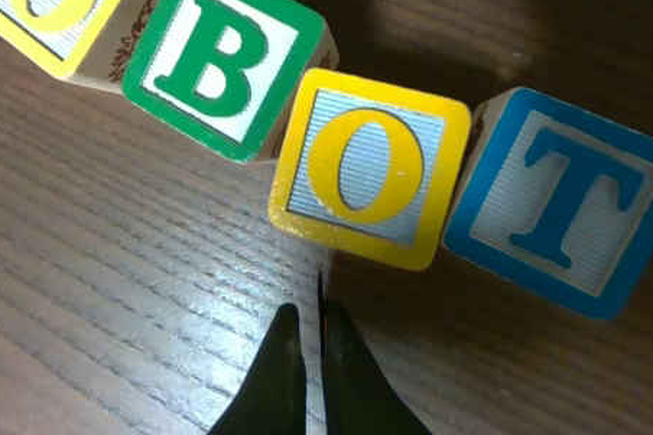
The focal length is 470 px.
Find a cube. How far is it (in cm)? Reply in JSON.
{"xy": [233, 42], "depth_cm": 8.4}
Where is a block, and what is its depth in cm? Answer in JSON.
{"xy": [572, 184], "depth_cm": 7.5}
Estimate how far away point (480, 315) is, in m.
0.107
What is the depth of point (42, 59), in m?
0.090
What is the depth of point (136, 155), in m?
0.121
